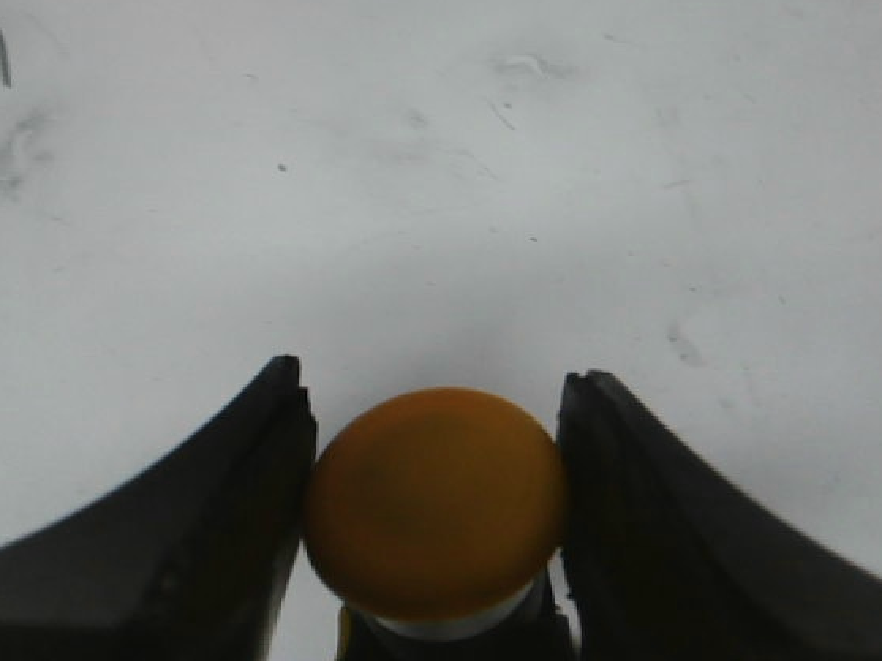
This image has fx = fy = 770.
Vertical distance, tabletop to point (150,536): 7.2in
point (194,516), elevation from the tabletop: 7.0in
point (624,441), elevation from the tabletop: 6.3in
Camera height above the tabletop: 10.1in
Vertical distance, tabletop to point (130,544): 7.2in
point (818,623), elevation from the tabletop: 7.6in
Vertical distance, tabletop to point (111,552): 7.3in
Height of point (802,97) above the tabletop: 0.0in
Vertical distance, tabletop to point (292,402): 5.8in
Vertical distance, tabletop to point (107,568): 7.4in
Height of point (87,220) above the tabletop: 0.0in
